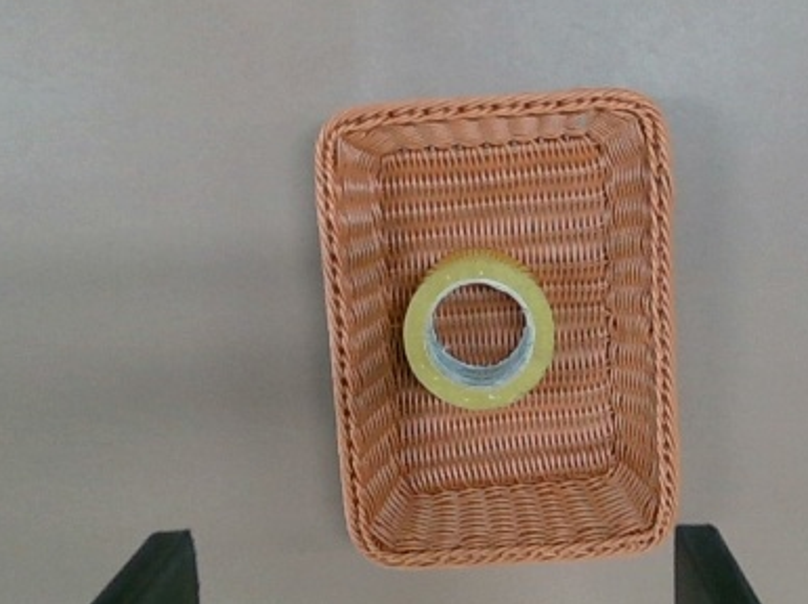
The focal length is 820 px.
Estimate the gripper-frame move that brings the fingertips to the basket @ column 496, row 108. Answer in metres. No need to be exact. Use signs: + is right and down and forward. (0.02, -0.11, 0.42)
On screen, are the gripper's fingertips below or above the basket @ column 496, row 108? below
